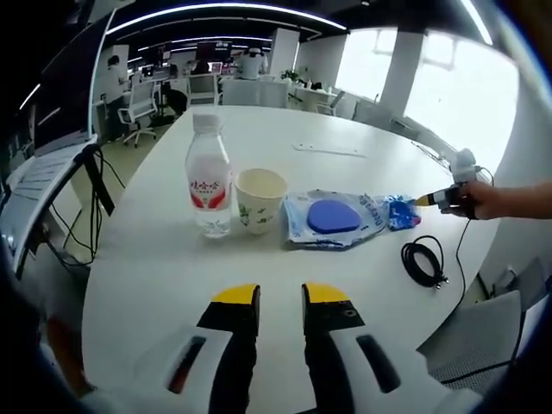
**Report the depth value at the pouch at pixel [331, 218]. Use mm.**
About 316 mm.

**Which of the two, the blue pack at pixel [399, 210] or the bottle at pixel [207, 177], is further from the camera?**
The blue pack is deeper.

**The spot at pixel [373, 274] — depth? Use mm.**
249 mm from the camera.

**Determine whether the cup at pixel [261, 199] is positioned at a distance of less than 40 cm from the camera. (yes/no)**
Yes

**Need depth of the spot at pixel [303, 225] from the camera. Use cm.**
About 29.7 cm.

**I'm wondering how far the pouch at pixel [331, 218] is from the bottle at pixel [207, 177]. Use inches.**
I'd say 8.7 in.

